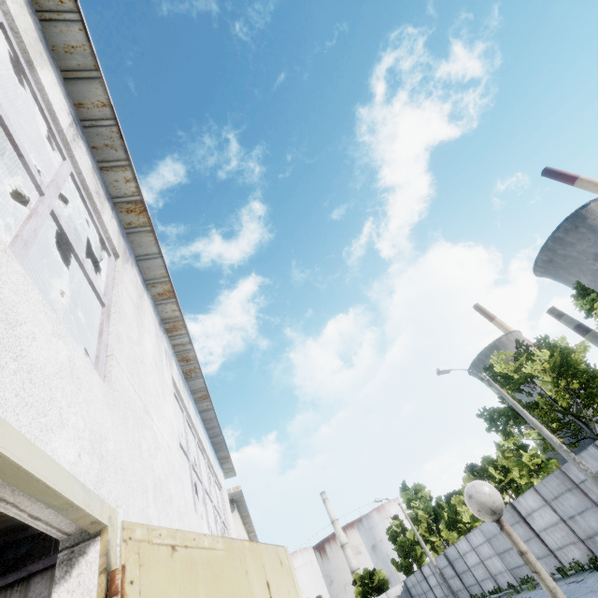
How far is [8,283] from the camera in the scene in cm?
143

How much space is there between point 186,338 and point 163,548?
4679 mm

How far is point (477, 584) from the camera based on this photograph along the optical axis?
25750 millimetres

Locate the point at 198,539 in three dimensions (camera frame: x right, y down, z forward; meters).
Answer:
(-0.74, 1.77, 2.20)

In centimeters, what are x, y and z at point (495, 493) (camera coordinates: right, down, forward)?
(179, 177, 272)

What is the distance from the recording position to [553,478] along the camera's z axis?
1692 cm

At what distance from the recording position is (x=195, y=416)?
23.4ft

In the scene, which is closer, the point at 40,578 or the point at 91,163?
the point at 91,163

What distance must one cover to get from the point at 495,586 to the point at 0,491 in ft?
117

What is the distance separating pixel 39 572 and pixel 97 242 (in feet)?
35.5

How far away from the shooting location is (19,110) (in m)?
3.41

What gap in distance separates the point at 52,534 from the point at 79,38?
447 cm

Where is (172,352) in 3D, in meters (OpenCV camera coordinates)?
(-2.59, 1.10, 6.11)

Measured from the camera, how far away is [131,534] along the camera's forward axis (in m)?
1.69

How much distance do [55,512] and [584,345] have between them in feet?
87.3

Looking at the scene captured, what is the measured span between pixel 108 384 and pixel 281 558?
2.72m

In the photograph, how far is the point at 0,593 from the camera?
804cm

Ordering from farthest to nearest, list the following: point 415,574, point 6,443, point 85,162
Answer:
1. point 415,574
2. point 85,162
3. point 6,443

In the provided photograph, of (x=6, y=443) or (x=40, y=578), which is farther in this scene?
(x=40, y=578)

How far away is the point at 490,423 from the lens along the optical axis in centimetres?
1984

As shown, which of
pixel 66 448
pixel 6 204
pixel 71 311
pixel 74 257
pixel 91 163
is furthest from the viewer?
pixel 71 311

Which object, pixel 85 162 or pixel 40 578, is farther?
pixel 40 578

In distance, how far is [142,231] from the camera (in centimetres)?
462
